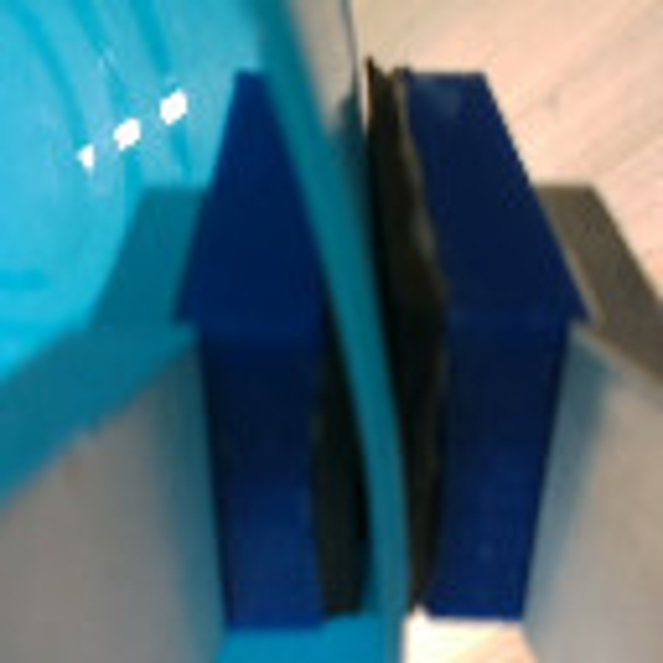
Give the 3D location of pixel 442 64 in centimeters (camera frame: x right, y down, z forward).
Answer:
(4.9, -8.7, 28.3)

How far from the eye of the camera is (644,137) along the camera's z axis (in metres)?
0.29

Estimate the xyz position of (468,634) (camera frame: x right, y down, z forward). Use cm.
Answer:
(7.5, 12.5, 35.2)

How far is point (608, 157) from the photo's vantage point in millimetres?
290

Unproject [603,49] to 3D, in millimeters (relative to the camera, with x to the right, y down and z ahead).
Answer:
(116, -90, 278)

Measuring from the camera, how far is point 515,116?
28.7 centimetres

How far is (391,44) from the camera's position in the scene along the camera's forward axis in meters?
0.28

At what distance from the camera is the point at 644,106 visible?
0.930 ft

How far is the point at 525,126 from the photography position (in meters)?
0.29

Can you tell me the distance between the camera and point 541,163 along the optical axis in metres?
0.29

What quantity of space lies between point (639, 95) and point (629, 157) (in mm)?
20

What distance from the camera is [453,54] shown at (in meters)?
0.28

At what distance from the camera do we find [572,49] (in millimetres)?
278
